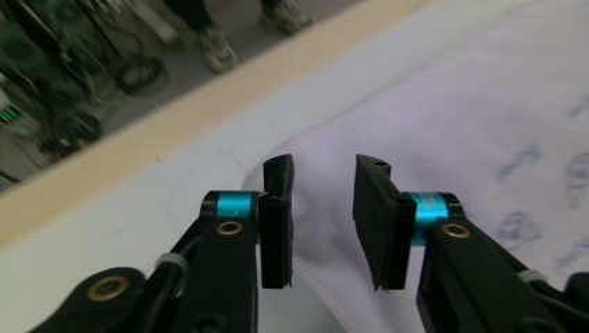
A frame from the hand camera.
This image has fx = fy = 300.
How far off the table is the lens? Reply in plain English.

The lens's height over the table is 8.4 inches.

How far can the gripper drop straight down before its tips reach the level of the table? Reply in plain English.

The fingertips are 4.5 inches off the table.

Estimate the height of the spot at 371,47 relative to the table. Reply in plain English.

The spot at 371,47 is 0.0 inches above the table.

